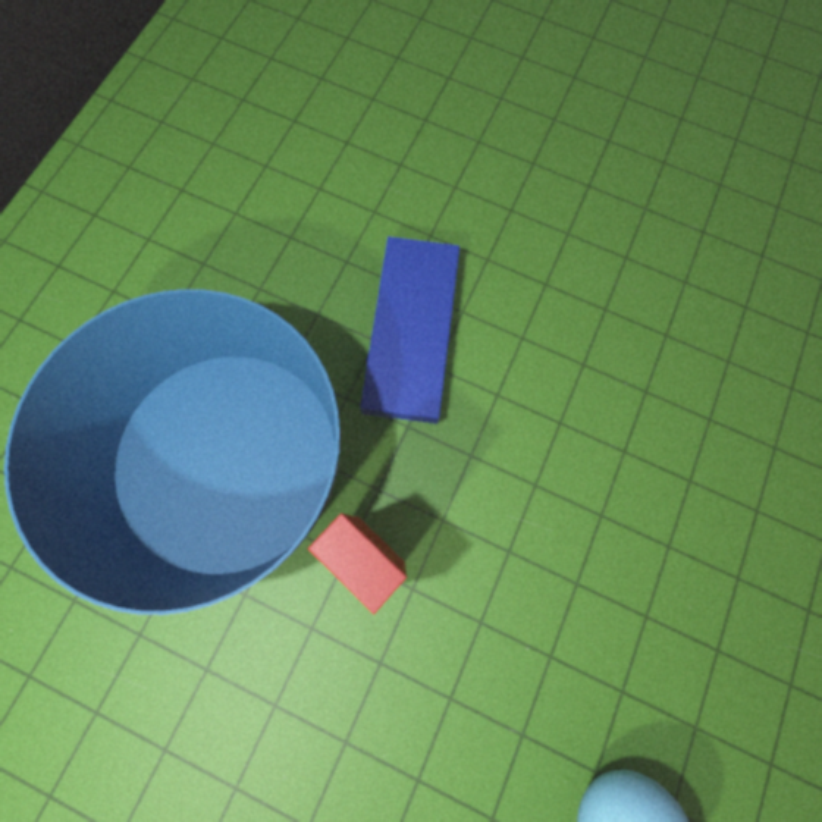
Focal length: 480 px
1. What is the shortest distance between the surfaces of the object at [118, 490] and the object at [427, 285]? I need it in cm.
Around 2.1cm
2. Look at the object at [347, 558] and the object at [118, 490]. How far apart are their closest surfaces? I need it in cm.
Around 0.8cm
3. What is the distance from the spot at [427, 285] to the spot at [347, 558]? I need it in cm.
Around 23.1cm
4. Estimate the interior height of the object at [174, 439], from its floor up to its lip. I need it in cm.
Around 8.8cm
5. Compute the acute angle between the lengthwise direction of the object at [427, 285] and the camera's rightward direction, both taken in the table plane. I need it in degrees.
Around 83°
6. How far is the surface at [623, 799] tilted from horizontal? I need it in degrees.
Around 65°
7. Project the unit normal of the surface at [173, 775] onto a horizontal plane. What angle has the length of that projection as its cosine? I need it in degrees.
Around 90°
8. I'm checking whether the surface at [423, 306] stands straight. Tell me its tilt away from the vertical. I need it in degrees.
Around 90°
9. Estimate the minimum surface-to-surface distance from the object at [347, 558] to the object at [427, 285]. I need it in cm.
Around 8.0cm
